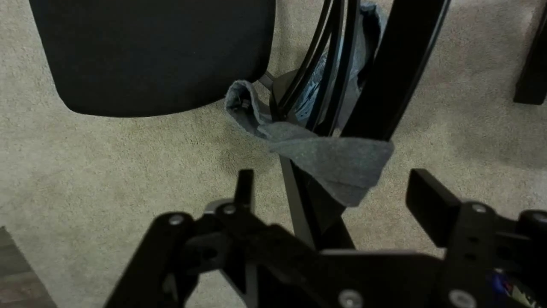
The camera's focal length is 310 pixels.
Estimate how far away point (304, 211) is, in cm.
20.3
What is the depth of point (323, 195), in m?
0.196
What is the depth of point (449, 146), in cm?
104.5
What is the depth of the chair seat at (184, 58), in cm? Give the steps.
True span ≈ 42.2 cm
Edge pixels: (47, 58), (268, 58)
Span in pixels = 268 - 47 = 221 px
Depth = focal length · true span / span in pixels = 310 · 42.2 / 221 = 59.2 cm
